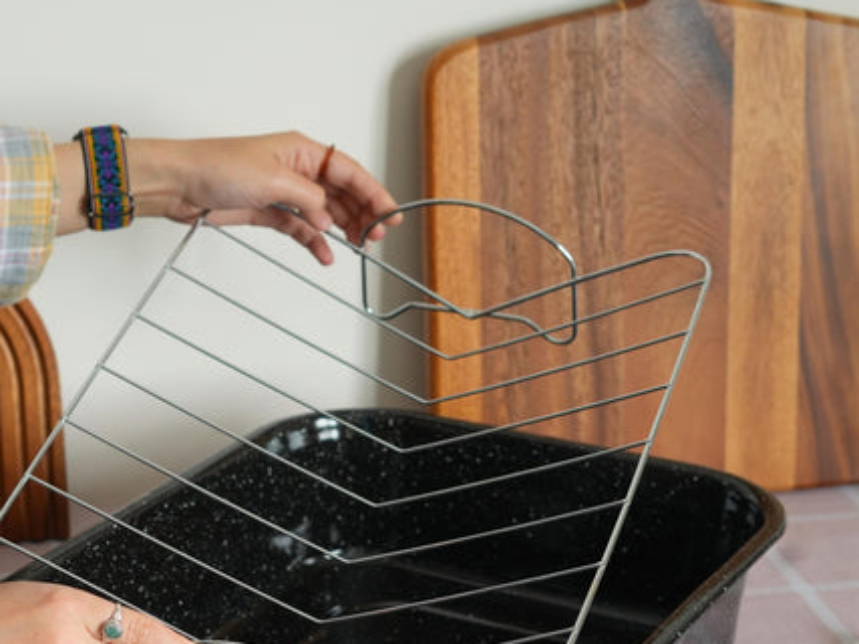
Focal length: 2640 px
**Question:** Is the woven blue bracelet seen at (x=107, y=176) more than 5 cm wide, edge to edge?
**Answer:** Nope

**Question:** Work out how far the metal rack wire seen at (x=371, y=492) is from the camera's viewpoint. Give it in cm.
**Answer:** I'd estimate 153.4 cm.

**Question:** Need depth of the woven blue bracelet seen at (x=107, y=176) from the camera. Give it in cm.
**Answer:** Approximately 141.0 cm.

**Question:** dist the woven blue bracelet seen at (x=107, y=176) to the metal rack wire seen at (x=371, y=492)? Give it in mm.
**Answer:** Straight line: 253 mm.

